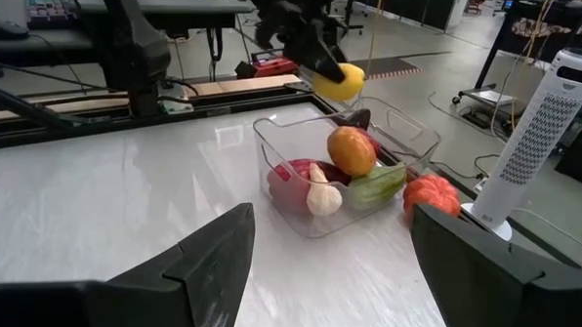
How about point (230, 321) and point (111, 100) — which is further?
point (111, 100)

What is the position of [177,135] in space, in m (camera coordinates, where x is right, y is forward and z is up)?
(-0.221, 0.626, 0.055)

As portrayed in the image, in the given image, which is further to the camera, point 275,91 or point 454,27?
point 454,27

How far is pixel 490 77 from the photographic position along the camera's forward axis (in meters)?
3.587

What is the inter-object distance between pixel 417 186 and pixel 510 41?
352.1cm

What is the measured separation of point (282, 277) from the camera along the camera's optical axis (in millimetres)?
381

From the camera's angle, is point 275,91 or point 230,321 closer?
point 230,321

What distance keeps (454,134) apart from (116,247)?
9.513 ft

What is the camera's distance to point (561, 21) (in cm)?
246.5

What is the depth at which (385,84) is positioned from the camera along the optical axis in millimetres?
3598

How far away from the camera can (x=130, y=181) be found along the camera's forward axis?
507 millimetres

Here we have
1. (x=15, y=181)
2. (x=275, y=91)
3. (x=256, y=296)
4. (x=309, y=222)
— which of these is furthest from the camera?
(x=275, y=91)

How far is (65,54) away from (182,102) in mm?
421

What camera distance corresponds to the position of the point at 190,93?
756mm

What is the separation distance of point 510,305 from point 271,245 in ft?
1.233

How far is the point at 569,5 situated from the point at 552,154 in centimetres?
117.6

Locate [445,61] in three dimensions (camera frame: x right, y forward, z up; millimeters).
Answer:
(2293, 4586, 1504)

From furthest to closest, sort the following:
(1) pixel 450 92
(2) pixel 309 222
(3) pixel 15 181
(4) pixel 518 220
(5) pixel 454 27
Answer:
(5) pixel 454 27
(1) pixel 450 92
(4) pixel 518 220
(3) pixel 15 181
(2) pixel 309 222

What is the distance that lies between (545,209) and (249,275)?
2.353 metres

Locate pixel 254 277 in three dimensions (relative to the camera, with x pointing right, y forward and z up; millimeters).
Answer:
(-43, 379, -136)

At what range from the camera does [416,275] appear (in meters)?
0.395

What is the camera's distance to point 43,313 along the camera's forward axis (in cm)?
3.7

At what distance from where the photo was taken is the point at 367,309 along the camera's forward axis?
13.91 inches
